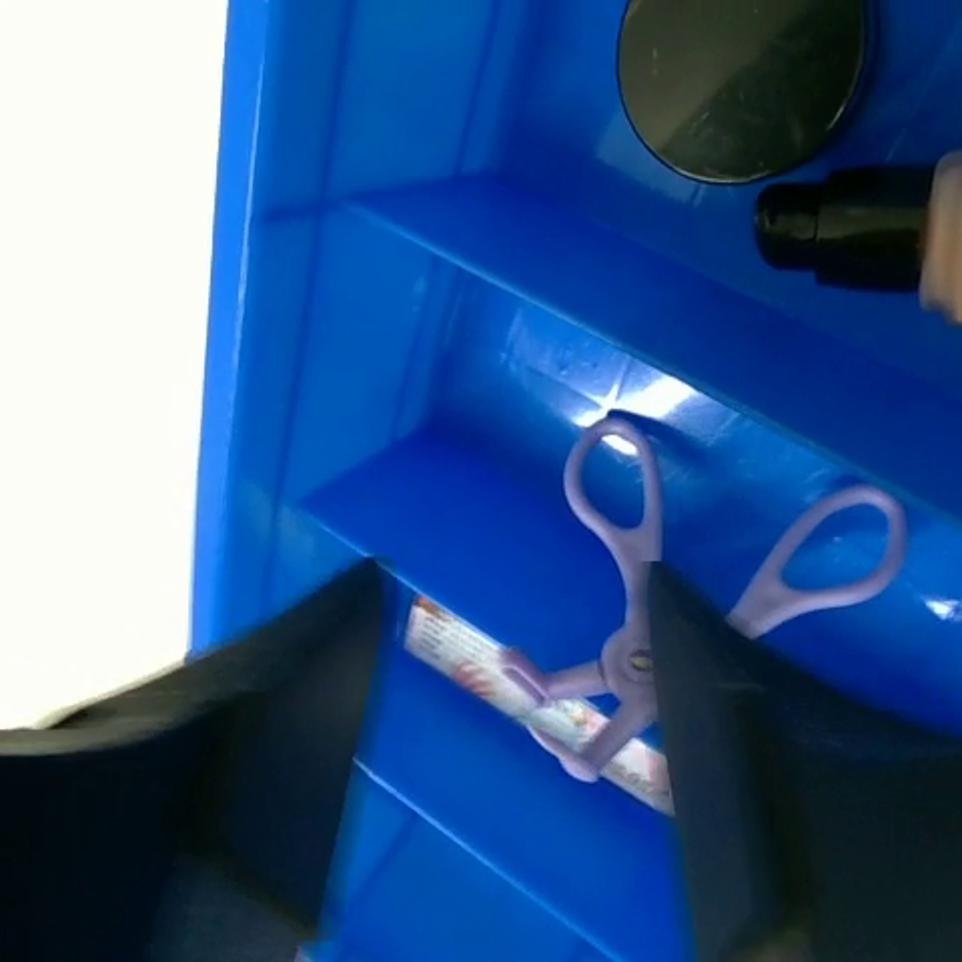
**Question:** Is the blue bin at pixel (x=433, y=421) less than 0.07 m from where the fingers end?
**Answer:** no

